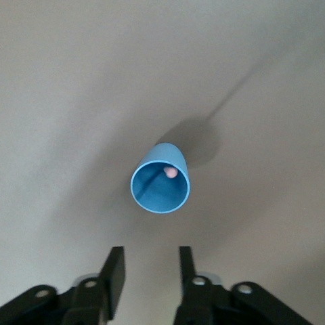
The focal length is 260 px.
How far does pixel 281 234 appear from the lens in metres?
0.473

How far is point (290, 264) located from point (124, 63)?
473 mm

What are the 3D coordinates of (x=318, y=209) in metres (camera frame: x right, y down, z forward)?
(0.272, 0.082, 0.446)

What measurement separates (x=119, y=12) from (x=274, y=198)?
0.373 meters

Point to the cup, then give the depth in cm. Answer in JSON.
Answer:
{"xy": [160, 179], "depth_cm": 40.4}

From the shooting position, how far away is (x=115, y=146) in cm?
42.5

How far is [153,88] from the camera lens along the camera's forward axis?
0.384m

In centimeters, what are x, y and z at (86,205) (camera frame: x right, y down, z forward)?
(-13.7, 7.7, 47.5)

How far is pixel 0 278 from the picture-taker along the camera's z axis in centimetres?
56.6

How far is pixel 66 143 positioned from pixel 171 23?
0.793 ft

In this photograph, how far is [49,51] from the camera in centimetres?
37.3

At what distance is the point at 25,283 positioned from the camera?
56.7 cm

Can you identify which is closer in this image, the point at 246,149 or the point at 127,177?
the point at 246,149

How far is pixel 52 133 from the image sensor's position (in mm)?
423

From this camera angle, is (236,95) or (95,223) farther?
(95,223)

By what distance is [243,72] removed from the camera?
0.365m

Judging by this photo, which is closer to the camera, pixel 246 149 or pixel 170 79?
pixel 170 79

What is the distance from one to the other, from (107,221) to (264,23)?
0.404 m
